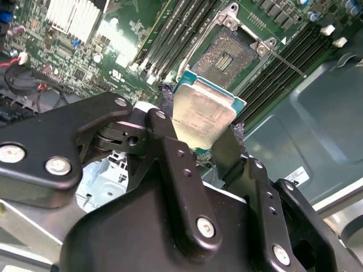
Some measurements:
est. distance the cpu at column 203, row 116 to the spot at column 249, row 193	0.06 m
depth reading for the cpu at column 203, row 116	0.15 m
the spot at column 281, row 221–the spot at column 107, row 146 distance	0.08 m
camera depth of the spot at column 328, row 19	0.22 m
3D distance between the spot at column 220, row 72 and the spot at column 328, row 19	0.12 m
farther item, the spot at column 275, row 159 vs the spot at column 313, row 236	The spot at column 275, row 159
